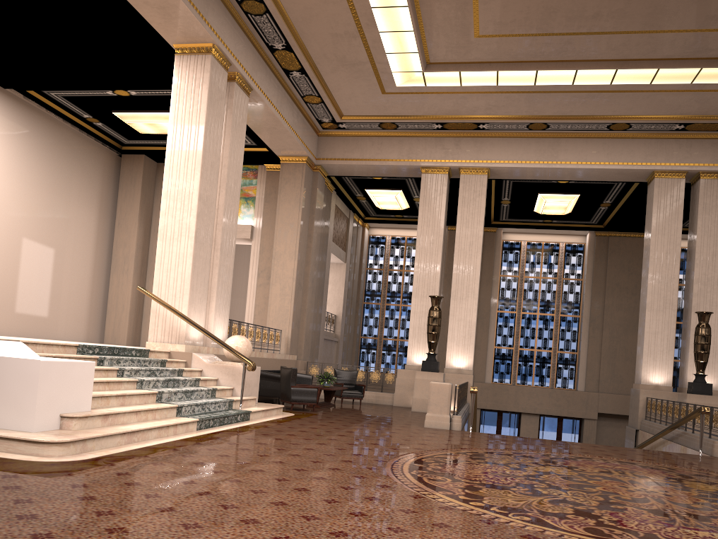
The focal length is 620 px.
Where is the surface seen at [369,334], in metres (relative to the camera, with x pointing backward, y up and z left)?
(-23.99, -2.53, -0.43)

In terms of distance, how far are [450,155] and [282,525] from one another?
14087 mm

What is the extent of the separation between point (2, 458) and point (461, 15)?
1037 cm

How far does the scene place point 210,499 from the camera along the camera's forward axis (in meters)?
4.16

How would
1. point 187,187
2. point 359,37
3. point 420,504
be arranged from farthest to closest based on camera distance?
point 359,37, point 187,187, point 420,504

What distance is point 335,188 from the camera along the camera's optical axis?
19706 mm

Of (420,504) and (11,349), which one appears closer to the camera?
(420,504)

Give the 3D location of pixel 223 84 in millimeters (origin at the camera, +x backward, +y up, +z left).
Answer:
(-11889, 3361, 2482)

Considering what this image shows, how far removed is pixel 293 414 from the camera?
10971mm

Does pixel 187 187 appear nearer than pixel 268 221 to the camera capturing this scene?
Yes

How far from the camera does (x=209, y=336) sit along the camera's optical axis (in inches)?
387

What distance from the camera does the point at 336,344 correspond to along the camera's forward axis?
21.4 meters

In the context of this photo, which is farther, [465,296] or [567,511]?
[465,296]

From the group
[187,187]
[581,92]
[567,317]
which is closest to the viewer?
[187,187]

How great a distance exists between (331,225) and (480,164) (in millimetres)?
5314

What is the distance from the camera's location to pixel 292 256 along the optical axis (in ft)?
54.4

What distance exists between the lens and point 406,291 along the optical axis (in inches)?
944

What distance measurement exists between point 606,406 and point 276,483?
735 inches

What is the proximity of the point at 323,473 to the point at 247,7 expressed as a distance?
923 cm

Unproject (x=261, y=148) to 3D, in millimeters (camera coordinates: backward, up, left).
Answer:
(-17062, 3178, 2587)

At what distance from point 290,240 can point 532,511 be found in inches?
500

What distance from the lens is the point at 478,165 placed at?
650 inches

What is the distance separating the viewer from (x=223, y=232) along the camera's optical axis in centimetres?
1205
